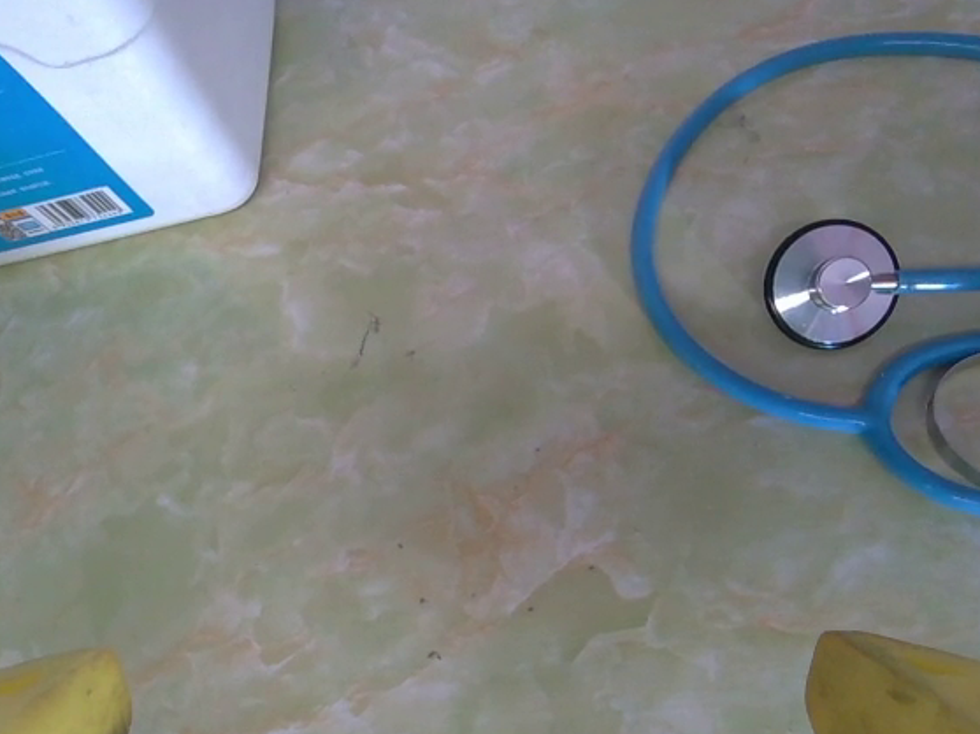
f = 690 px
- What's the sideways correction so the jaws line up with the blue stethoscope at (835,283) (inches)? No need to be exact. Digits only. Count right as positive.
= 5
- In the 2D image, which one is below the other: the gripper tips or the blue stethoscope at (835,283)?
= the gripper tips
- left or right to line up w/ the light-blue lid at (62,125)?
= left
